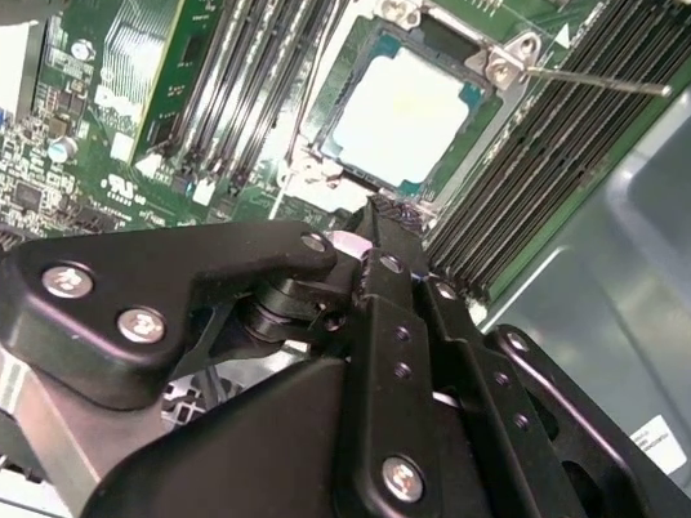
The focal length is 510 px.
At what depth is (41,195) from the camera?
23.4 centimetres

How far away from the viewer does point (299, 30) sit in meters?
0.189

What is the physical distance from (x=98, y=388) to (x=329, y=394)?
3.2cm

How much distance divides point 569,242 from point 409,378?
0.557 feet

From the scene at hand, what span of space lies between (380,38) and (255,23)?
0.046 meters

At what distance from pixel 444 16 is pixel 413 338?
13.5 cm

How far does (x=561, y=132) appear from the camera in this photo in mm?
205

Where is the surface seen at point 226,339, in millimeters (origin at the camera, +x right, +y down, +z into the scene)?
(-24, 16, 104)

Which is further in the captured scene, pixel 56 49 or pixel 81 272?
pixel 56 49

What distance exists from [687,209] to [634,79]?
0.179ft

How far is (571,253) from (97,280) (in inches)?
7.87

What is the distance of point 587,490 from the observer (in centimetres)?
9.7

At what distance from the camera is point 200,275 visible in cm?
8.5

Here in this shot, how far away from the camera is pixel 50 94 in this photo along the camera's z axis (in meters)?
0.207

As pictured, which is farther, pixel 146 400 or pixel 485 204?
pixel 485 204

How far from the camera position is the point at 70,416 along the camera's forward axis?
0.207 ft

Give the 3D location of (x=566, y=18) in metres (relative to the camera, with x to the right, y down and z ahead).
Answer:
(0.080, -0.087, 0.183)

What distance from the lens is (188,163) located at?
20.9 centimetres

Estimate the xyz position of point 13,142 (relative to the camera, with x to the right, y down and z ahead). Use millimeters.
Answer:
(-144, -51, 221)

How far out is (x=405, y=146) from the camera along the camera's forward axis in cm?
20.5

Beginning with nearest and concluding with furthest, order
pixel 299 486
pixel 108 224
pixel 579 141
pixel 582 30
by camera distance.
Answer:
1. pixel 299 486
2. pixel 582 30
3. pixel 579 141
4. pixel 108 224

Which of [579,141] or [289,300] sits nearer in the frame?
[289,300]

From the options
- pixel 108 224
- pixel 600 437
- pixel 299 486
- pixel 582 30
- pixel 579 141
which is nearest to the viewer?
pixel 299 486
